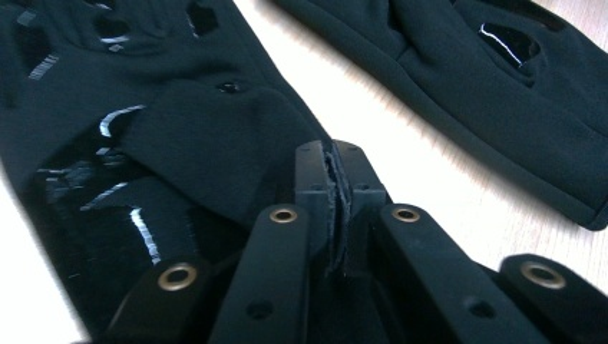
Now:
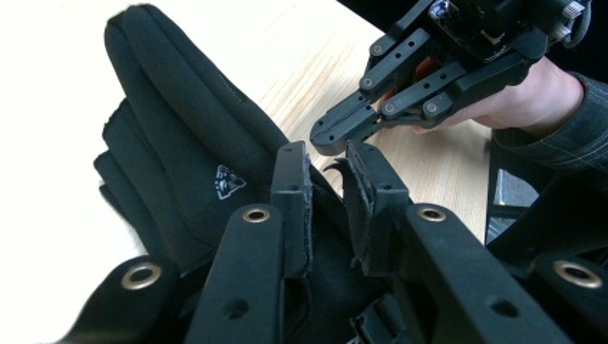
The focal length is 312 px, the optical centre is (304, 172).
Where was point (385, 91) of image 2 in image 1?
out of view
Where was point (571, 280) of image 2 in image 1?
on the gripper
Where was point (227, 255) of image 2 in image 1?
on the gripper
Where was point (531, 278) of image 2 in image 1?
on the gripper
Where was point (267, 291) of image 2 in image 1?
on the gripper
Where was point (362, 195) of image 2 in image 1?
on the gripper
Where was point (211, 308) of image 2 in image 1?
on the gripper
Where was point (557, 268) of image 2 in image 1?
on the gripper
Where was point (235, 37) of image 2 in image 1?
out of view
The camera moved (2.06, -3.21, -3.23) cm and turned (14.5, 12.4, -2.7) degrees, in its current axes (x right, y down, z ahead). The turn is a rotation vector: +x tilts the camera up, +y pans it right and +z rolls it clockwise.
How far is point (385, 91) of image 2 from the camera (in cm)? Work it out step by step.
In image 1: out of view, so can't triangulate
Estimated depth ≈ 19.7 cm
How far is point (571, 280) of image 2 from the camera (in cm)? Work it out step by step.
In image 1: it moves with the camera, so can't triangulate
Estimated depth ≈ 5.7 cm
